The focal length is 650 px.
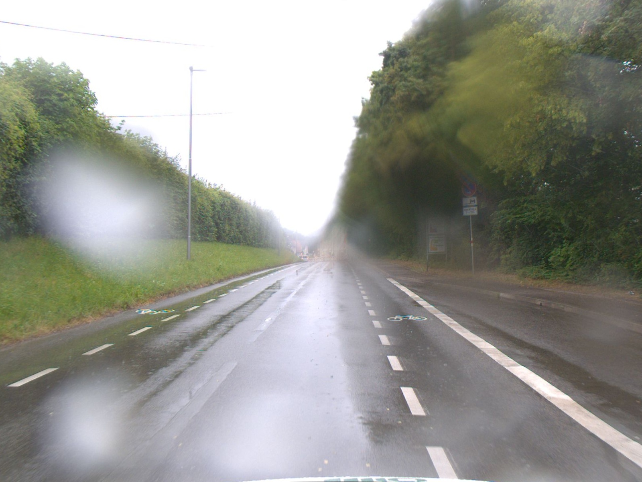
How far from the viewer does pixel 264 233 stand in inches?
2696

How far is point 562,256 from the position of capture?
2011 cm

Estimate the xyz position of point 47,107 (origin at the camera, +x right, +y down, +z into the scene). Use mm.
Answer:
(-6843, -3180, 16444)

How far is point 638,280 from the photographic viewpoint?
15.9m

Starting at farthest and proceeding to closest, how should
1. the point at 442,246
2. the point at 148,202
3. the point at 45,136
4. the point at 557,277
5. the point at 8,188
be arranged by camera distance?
the point at 442,246 > the point at 148,202 > the point at 557,277 > the point at 45,136 > the point at 8,188

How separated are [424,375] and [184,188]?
26.5m

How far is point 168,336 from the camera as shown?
1034 centimetres

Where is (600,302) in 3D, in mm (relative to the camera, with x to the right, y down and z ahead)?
(6248, 1311, 14276)

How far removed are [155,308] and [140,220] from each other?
26.9 ft

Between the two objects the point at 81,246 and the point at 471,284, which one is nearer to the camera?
the point at 81,246

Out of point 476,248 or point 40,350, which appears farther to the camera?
point 476,248

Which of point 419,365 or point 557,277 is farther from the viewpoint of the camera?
point 557,277

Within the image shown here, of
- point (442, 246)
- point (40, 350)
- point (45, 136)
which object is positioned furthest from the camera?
point (442, 246)

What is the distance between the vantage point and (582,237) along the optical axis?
20.2m

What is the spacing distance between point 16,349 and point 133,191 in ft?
48.9

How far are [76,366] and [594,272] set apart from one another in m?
14.9

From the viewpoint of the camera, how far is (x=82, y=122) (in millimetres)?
16887

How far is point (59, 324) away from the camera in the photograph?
11.3 metres

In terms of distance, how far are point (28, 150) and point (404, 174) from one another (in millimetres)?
17631

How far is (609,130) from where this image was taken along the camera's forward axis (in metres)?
16.2

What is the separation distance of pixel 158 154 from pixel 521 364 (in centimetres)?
2154

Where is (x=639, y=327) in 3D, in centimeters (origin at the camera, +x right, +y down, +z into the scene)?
(559, 145, 1120)

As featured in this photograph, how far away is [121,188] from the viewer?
22213 millimetres
